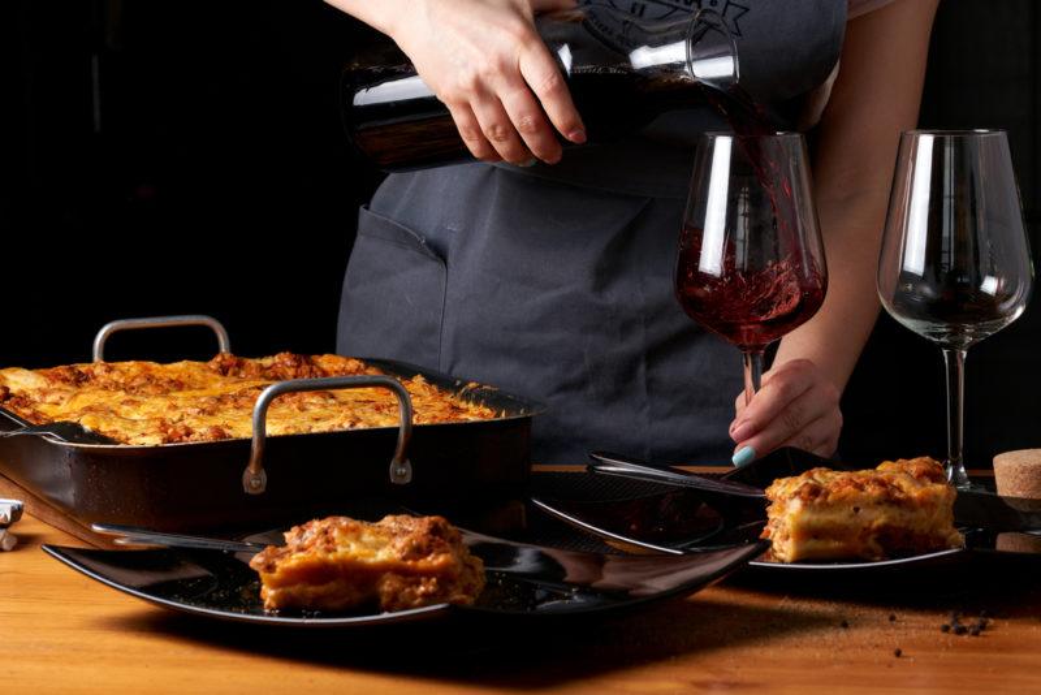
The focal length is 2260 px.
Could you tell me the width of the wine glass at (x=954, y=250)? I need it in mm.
84
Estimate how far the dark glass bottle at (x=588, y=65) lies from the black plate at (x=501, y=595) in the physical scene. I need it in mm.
429
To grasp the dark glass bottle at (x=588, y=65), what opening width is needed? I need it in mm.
84
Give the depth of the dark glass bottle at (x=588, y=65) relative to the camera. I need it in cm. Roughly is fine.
142
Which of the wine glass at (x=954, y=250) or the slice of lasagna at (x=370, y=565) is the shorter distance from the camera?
slice of lasagna
